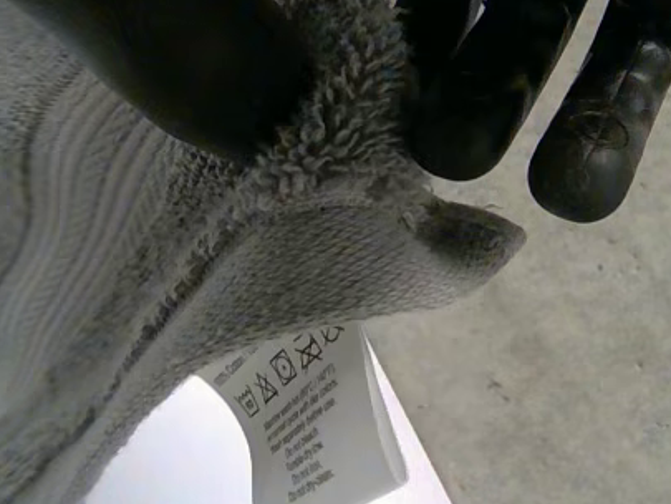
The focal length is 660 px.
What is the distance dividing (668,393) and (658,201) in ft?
0.597

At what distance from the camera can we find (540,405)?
66.1cm

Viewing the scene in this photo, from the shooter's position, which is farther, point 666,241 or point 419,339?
point 419,339

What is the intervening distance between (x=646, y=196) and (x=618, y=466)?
0.865ft

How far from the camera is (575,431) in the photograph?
64.5cm

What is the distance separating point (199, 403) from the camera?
48.4 centimetres

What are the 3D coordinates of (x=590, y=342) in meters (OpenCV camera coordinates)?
(0.252, 0.089, 0.634)

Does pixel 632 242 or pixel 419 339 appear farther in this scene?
pixel 419 339

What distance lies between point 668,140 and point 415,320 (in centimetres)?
31.7

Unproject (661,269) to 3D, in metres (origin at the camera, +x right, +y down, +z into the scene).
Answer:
(0.309, 0.017, 0.600)

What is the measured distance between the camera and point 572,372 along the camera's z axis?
644 millimetres

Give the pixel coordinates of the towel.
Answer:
(98, 284)

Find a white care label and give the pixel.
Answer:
[313,433]

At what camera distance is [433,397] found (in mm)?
716

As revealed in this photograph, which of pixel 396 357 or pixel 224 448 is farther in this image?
pixel 396 357

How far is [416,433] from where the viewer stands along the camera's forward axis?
2.383ft

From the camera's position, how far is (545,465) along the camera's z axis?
0.661 metres

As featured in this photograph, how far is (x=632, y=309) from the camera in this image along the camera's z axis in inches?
24.21

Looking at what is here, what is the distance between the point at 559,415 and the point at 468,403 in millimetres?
95
